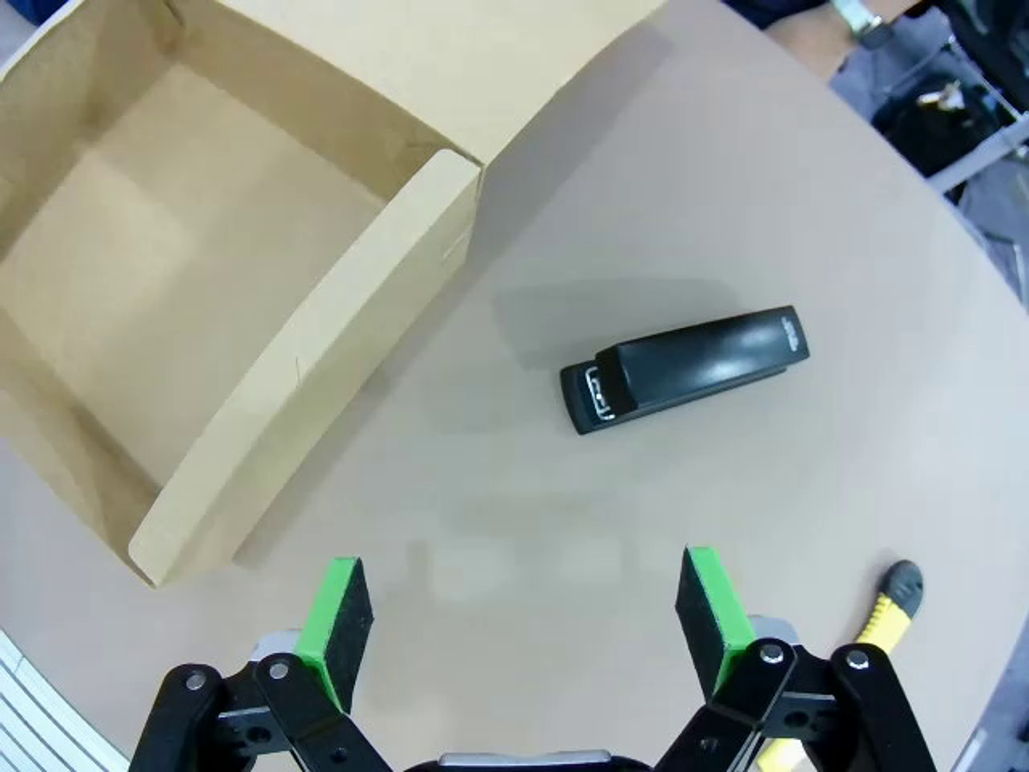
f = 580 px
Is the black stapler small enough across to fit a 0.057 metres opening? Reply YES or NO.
YES
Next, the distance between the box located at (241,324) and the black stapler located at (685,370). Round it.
0.20 metres
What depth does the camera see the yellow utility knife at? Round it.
0.27 metres
